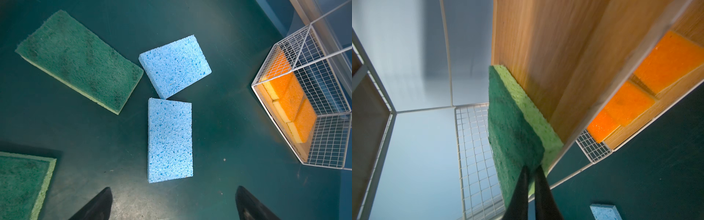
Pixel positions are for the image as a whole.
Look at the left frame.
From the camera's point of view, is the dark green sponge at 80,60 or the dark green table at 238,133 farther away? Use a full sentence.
Of the dark green table at 238,133 and the dark green sponge at 80,60, the camera is farther from the dark green table.
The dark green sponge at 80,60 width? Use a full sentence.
From the image, the width of the dark green sponge at 80,60 is estimated at 7.8 cm.
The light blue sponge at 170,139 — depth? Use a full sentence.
The light blue sponge at 170,139 appears at a camera distance of 19.6 cm.
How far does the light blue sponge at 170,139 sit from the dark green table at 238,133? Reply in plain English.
Straight-line distance, the dark green table at 238,133 to the light blue sponge at 170,139: 16.9 cm.
